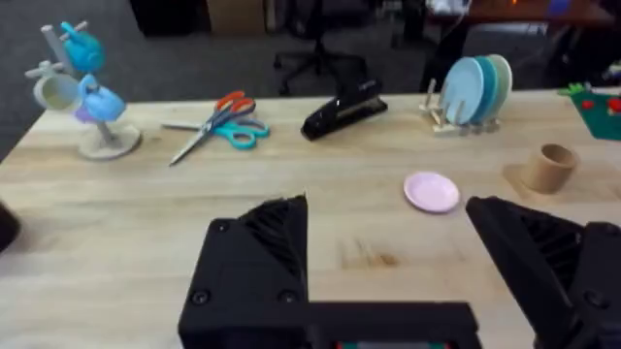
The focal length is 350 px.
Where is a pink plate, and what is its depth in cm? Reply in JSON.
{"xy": [431, 190], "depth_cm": 53.7}
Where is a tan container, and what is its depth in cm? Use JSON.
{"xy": [549, 167], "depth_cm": 50.7}
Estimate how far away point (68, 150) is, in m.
0.617
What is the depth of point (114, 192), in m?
0.546
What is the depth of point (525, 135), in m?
0.640
